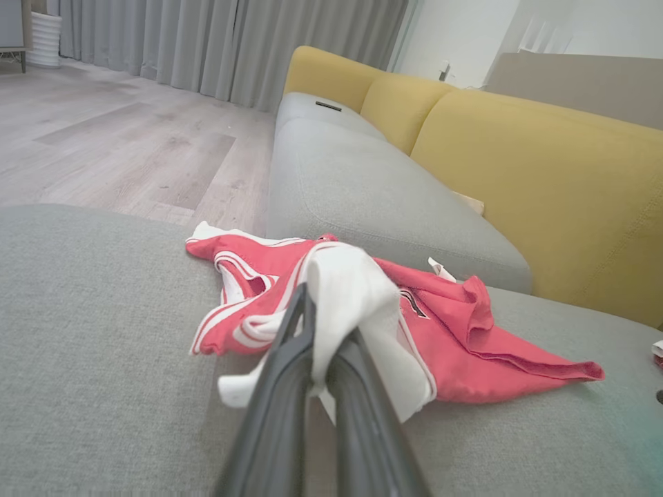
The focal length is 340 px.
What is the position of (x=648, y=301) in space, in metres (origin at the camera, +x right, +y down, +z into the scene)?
(0.687, 0.114, 0.730)

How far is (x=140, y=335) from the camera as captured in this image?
22.7 cm

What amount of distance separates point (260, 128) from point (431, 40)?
1432mm

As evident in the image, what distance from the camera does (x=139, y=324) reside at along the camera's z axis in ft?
0.768

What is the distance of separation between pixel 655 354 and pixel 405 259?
0.377m

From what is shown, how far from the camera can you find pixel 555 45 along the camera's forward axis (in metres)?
1.653

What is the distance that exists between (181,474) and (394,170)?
94.5cm

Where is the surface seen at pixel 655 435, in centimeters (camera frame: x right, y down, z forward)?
(29.4, 17.0, 29.4)

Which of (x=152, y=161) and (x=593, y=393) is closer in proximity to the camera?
(x=593, y=393)

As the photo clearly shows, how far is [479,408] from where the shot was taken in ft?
0.848

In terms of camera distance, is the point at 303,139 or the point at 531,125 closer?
the point at 531,125

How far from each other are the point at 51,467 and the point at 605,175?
94.1 cm

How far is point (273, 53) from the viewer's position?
3.272 metres

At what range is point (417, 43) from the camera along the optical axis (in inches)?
109.33

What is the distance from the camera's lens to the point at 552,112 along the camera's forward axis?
3.127 feet

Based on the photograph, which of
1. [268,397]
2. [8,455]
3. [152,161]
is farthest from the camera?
[152,161]

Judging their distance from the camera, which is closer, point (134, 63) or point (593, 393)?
point (593, 393)

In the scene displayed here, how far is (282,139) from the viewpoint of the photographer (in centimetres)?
131.0

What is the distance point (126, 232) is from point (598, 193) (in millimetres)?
863

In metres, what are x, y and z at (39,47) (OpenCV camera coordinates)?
(-2.126, -1.470, 2.318)

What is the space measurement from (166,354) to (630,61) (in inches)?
57.88

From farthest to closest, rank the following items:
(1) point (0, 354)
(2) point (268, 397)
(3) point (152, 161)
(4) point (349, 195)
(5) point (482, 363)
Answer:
(3) point (152, 161)
(4) point (349, 195)
(5) point (482, 363)
(1) point (0, 354)
(2) point (268, 397)

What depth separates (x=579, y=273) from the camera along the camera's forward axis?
72.6cm
